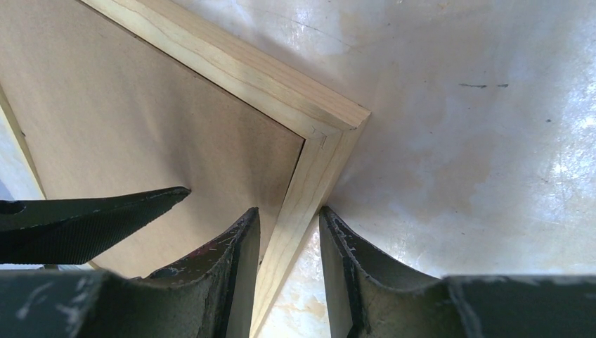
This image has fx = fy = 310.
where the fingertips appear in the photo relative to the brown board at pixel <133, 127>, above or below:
below
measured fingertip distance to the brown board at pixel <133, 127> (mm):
119
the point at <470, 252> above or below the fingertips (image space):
below
